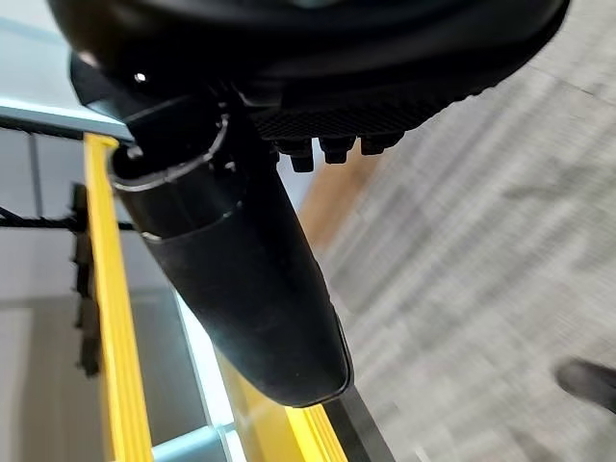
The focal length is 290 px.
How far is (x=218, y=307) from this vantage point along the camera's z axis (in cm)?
6.3

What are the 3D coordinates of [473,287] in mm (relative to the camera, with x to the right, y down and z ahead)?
(352, 107, 608)

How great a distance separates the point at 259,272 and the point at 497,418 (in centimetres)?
72.6

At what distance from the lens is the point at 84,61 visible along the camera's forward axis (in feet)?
0.16

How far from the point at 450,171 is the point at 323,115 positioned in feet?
2.22

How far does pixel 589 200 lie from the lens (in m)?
0.47

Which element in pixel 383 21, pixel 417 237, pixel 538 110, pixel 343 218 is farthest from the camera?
pixel 343 218

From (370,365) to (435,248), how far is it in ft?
1.27

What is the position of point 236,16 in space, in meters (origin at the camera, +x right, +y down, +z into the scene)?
(-0.011, -0.034, 0.045)

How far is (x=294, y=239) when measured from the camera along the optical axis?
65 millimetres

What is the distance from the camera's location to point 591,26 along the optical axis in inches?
18.36

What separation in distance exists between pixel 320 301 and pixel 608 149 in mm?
632

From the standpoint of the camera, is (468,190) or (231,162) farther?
(468,190)

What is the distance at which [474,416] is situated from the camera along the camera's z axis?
59.8 centimetres

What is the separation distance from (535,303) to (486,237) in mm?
147

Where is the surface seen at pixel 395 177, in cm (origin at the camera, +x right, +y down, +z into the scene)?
(23.5, -15.7, 76.4)

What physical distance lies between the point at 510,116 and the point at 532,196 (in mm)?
163

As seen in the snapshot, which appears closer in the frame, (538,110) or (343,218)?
(538,110)

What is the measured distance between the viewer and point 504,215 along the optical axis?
1.857 feet

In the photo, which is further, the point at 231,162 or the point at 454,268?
the point at 454,268

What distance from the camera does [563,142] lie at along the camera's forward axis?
499 mm

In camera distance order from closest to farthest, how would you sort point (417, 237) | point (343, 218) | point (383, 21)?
point (383, 21) → point (417, 237) → point (343, 218)

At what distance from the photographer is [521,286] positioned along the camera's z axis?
21.32 inches
